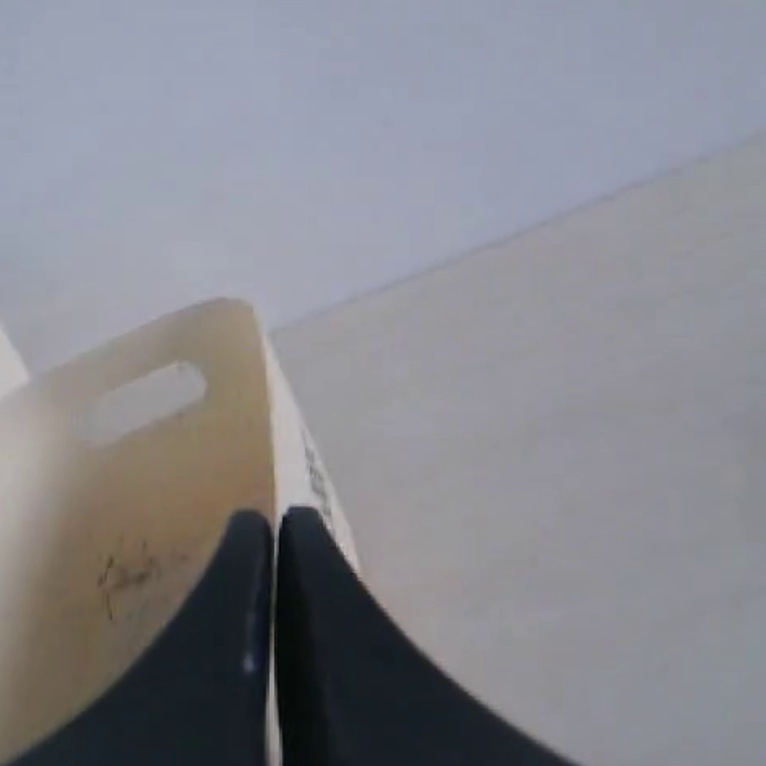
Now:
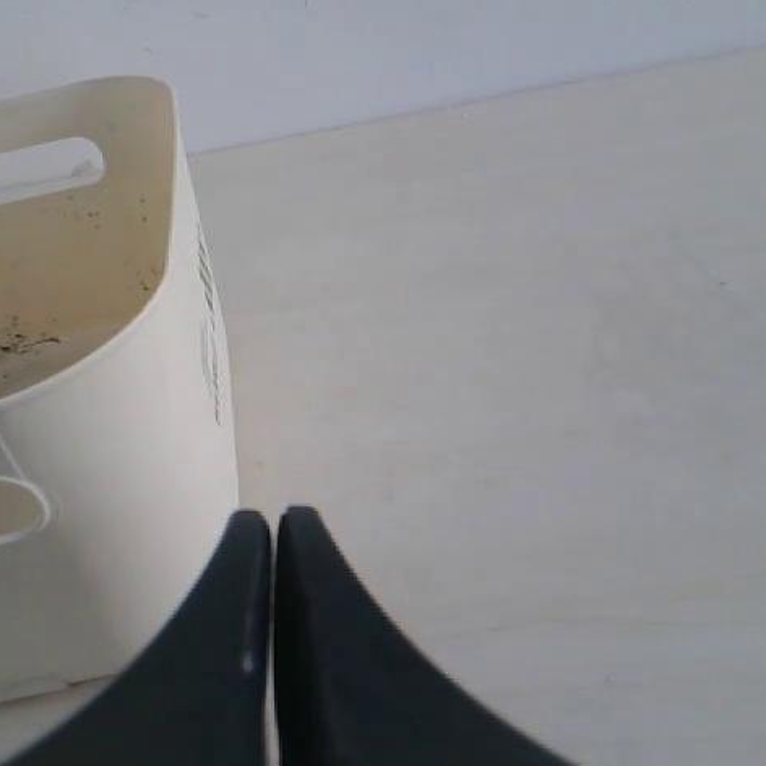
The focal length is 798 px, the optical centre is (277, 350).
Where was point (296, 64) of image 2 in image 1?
[367, 231]
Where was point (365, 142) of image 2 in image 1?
[452, 288]
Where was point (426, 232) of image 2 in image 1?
[535, 375]
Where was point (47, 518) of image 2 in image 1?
out of view
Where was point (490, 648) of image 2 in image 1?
out of view
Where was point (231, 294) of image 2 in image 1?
[349, 476]
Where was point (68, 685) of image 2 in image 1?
out of view
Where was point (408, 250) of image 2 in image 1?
[521, 397]
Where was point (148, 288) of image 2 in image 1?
[267, 489]
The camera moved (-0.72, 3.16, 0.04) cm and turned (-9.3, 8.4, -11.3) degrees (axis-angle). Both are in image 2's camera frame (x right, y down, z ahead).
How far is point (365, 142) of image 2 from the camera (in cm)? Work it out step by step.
Match in image 1: (452, 288)
Lens distortion: small
Corrected for the turn = (452, 288) rotated by (9.3, -8.4, 11.3) degrees = (357, 183)
Shift in y = 183 − 142 = 41 px
Pixels from centre = 183 − 350 = -167 px
Depth = (focal length × move down − pixels from centre × move ahead) ÷ shift = (798 × 3.16 − (-167) × 0.04) ÷ 41 = (2521.68 − (-6.68)) ÷ 41 = 2528.36 ÷ 41 = 61.7 cm
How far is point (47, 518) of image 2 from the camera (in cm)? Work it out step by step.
Match in image 1: out of view, so can't triangulate
Depth by eye ≈ 23.4 cm
